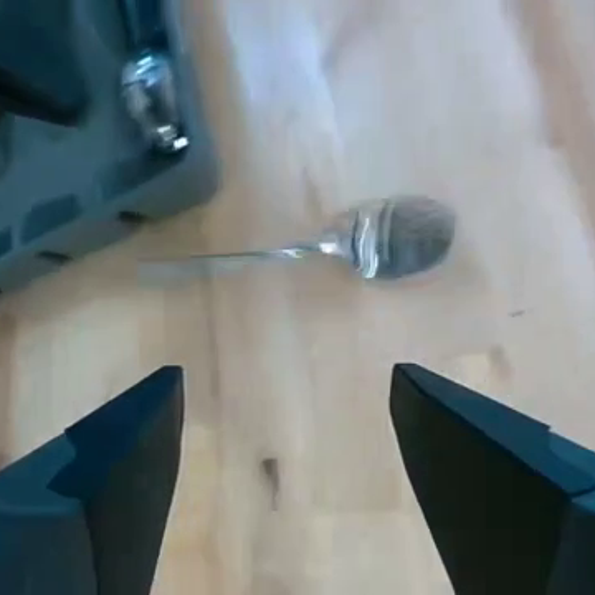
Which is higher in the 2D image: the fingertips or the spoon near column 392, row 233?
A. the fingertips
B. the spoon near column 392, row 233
B. the spoon near column 392, row 233
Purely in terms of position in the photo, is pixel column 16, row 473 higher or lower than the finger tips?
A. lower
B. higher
A. lower
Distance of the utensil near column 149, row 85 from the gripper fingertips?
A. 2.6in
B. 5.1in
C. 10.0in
C. 10.0in
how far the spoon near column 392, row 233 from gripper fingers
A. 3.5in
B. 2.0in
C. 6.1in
C. 6.1in
